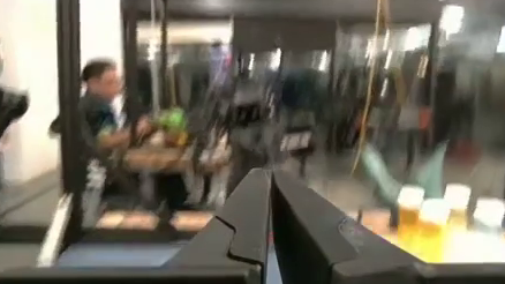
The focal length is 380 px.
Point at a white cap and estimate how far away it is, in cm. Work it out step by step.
Pixel: (436, 209)
Edge pixels: (420, 207), (449, 213)
Size in the image = sqrt((449 - 420)**2 + (213 - 207)**2) = 30 px
Physical size ~ 3.0 cm
Depth = focal length * physical size / size in the image = 380 * 3.0 / 30 = 38.0 cm
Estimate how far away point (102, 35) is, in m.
3.159
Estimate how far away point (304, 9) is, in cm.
364.0
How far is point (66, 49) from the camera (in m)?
0.735
